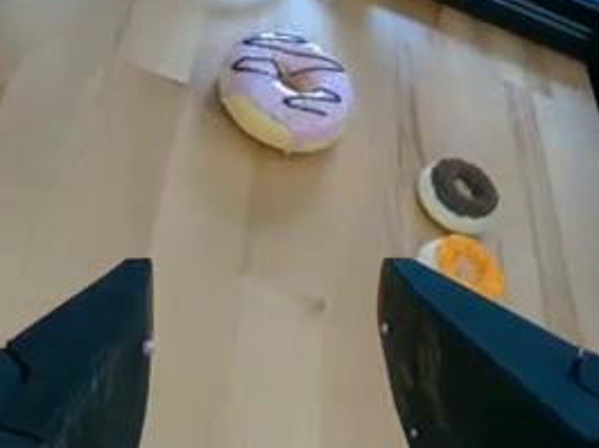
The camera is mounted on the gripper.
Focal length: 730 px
The chocolate donut @ (x=455, y=184): how wide in cm? Answer: 4.7
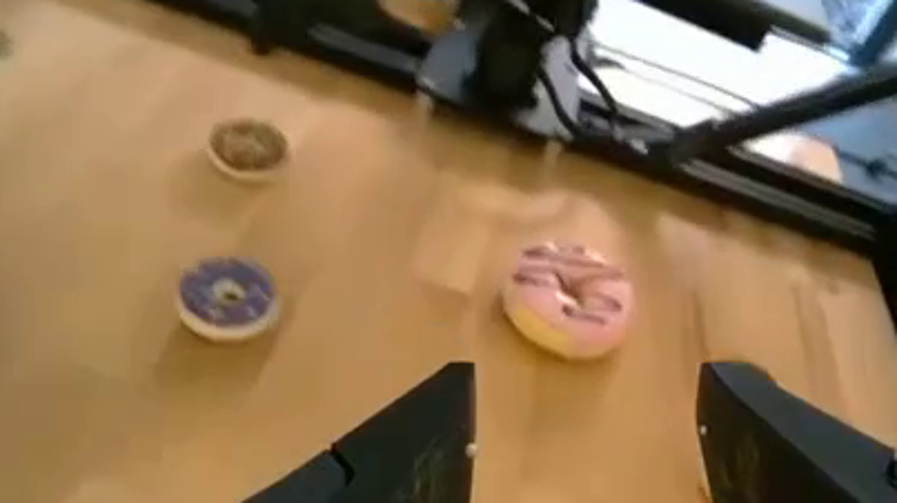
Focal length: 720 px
The donut @ (x=566, y=288): how wide in cm? Answer: 7.5
